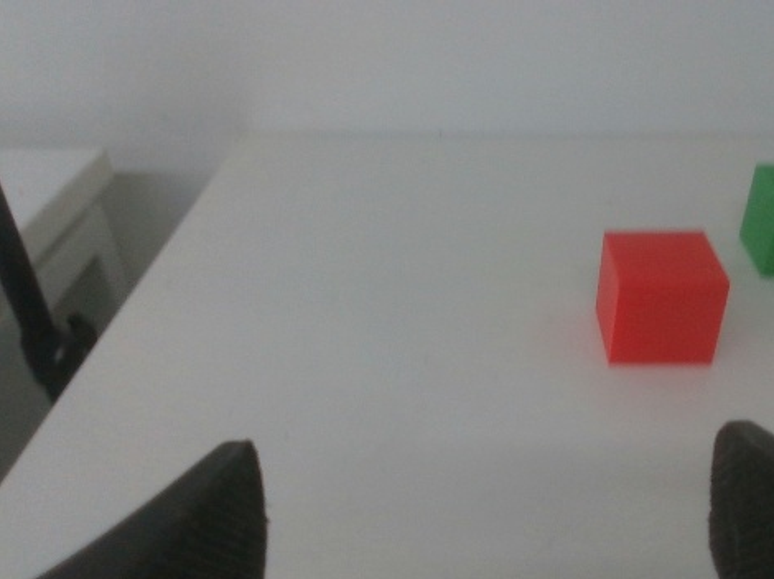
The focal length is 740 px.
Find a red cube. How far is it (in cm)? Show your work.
Pixel: (662, 278)
Endpoints: (662, 232), (662, 362)
Size in pixels = 362 - 232 = 130 px
True size: about 6.4 cm
Distance = focal length * true size / size in pixels = 740 * 6.4 / 130 = 36.4 cm
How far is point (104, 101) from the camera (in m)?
0.630
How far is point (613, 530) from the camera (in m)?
0.291
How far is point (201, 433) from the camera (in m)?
0.341
